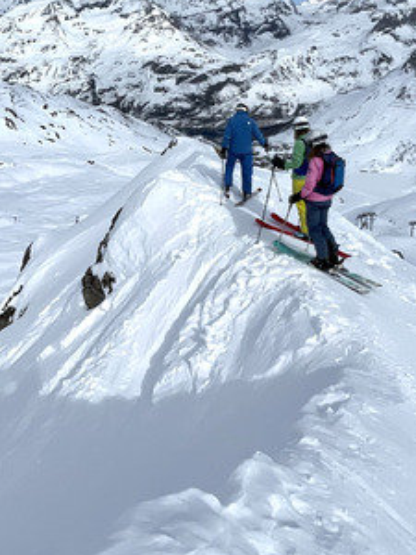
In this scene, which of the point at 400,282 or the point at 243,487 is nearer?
the point at 243,487

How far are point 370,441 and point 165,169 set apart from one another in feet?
26.7

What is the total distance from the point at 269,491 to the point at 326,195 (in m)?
6.38

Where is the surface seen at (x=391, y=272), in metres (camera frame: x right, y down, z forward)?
(3.49, -0.15, 12.08)

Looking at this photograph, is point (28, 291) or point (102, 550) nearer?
point (102, 550)

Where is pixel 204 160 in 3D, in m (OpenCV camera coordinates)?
(-0.09, -2.89, 14.23)

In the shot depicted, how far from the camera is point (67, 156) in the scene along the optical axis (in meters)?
74.9

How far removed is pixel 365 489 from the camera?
17.5ft

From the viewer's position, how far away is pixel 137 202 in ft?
39.2

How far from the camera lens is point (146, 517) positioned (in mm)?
4355

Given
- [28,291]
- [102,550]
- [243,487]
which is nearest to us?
[102,550]

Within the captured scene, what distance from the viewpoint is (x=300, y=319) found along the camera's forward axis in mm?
8456

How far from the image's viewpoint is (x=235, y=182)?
43.3 ft

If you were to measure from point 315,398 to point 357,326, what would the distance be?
2.05 metres

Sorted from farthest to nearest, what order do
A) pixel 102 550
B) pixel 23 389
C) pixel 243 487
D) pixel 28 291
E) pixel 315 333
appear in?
1. pixel 28 291
2. pixel 23 389
3. pixel 315 333
4. pixel 243 487
5. pixel 102 550

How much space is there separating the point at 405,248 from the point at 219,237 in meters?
15.8

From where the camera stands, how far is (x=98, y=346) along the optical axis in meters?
9.72

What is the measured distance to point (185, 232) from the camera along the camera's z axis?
36.6ft

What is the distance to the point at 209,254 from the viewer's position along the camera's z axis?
34.6 ft

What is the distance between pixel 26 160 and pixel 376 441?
213ft

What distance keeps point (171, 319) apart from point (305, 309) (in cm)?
228

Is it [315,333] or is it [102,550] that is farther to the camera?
[315,333]

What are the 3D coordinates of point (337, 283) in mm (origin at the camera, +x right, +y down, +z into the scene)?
(2040, 61, 9921)
